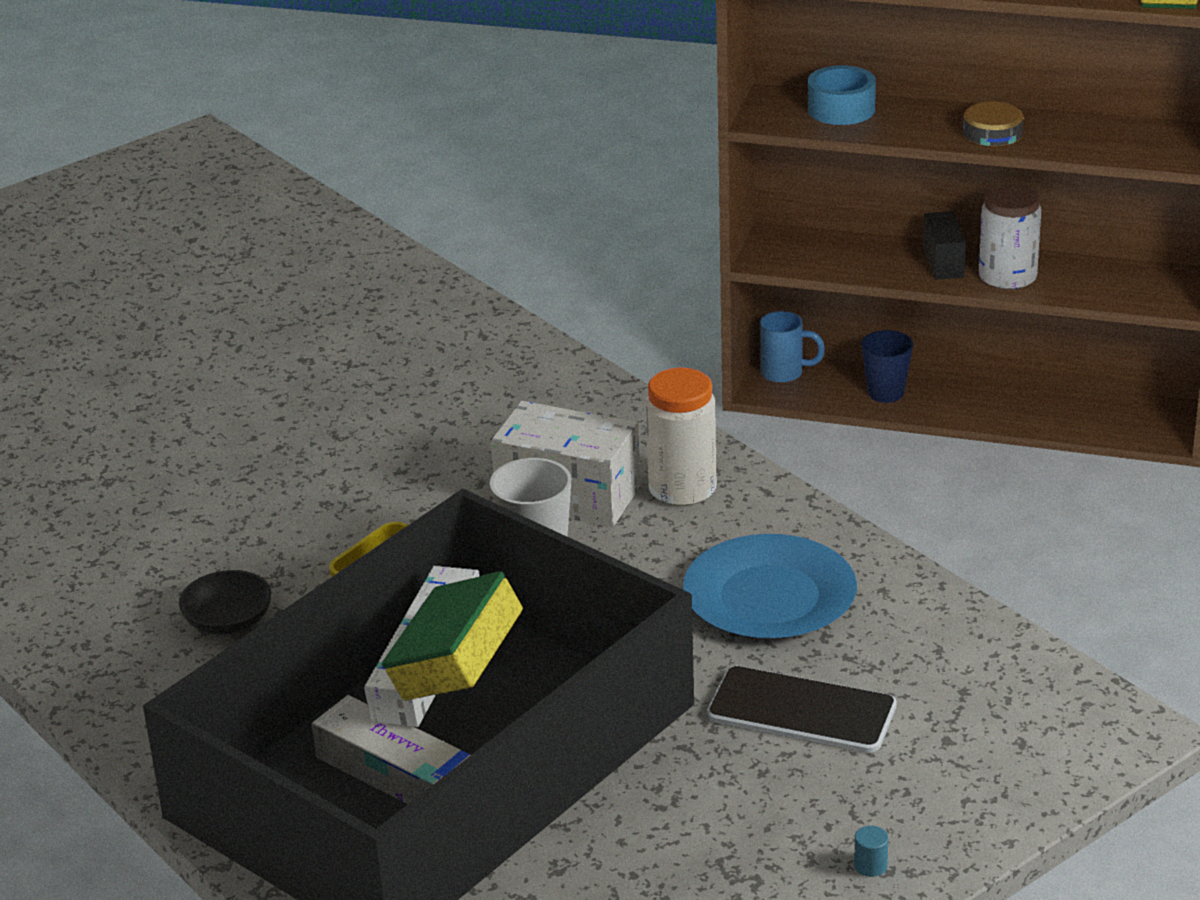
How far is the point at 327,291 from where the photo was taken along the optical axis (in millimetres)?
2825

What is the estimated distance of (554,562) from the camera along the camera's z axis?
2231mm

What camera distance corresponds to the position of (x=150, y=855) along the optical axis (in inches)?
126.36

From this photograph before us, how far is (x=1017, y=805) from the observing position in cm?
208.5

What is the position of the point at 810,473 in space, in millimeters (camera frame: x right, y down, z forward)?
(317, 35, 3855)

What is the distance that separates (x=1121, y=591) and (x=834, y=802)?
62.31 inches

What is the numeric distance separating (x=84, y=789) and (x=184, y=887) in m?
0.245

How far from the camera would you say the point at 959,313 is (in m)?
3.985

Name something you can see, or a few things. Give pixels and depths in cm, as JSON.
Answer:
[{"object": "bowl", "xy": [225, 601], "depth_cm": 235.0}, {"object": "jar", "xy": [681, 436], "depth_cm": 240.5}]

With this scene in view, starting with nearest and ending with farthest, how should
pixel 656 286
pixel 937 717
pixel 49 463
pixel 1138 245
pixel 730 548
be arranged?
pixel 937 717, pixel 730 548, pixel 49 463, pixel 1138 245, pixel 656 286

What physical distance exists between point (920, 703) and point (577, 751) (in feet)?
1.037

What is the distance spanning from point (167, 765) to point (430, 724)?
242 millimetres

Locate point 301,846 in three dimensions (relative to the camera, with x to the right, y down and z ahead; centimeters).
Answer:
(-23.1, 30.7, 198.3)

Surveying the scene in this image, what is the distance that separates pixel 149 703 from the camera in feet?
6.720

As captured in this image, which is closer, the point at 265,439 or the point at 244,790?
the point at 244,790

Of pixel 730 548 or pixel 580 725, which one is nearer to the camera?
pixel 580 725

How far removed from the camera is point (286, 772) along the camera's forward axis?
2.150 meters

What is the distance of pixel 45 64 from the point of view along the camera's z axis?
5.176m
